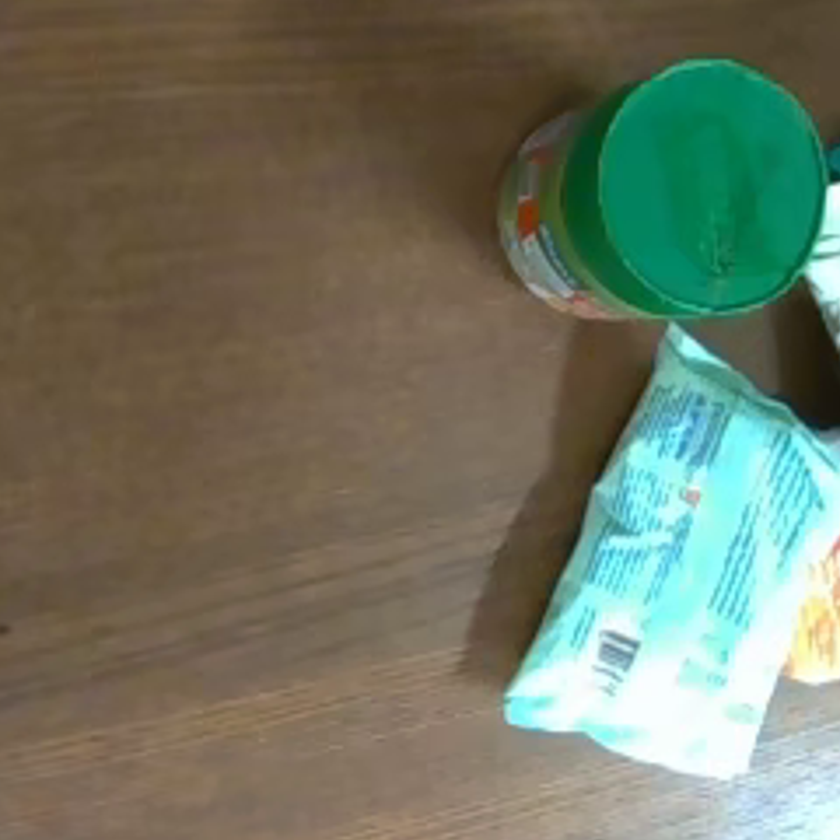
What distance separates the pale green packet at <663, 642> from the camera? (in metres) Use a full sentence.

Relative to the camera, the pale green packet at <663, 642> sits at a depth of 0.340 metres.

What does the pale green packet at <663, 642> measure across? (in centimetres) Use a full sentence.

Width-wise, the pale green packet at <663, 642> comes in at 6.7 centimetres.

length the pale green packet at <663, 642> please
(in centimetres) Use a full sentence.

Lengthwise, the pale green packet at <663, 642> comes in at around 11.6 centimetres.

